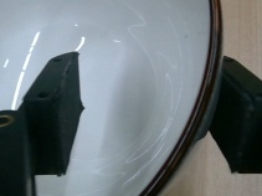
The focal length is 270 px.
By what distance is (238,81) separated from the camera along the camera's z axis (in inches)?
3.31

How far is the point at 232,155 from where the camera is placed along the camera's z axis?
8.5 centimetres

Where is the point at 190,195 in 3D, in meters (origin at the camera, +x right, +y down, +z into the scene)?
(0.038, 0.063, 0.178)

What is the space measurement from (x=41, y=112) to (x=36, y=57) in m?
0.107

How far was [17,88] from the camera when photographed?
168 millimetres

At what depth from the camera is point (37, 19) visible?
169 mm

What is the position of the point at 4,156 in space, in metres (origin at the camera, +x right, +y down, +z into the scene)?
(-0.029, 0.013, 0.061)

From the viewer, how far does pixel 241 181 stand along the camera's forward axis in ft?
0.582

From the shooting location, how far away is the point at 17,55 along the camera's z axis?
0.169m

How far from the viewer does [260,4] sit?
211 millimetres

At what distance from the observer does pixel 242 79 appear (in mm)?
84

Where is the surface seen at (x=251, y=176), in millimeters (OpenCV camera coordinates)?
(77, 51, 178)

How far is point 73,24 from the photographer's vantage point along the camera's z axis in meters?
0.172

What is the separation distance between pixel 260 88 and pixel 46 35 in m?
0.137

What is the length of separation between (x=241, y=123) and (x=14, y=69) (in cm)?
14.0
